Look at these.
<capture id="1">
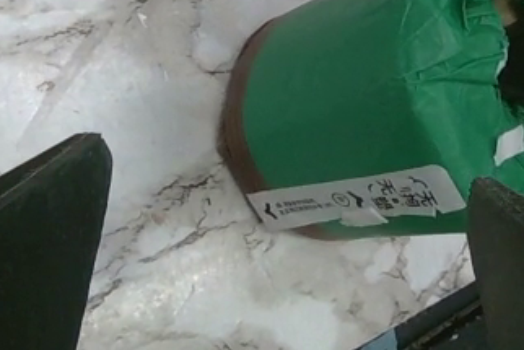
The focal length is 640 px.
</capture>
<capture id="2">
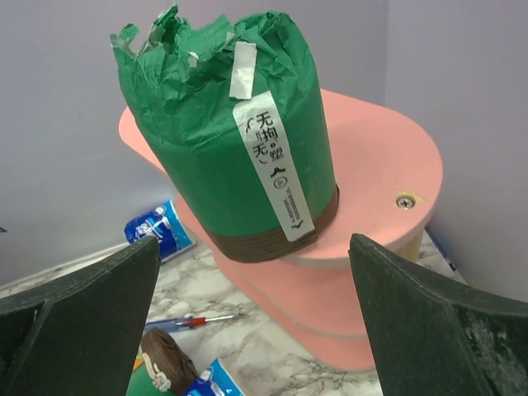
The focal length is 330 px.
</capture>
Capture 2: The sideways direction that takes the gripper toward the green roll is left.
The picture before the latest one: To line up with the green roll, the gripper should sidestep right.
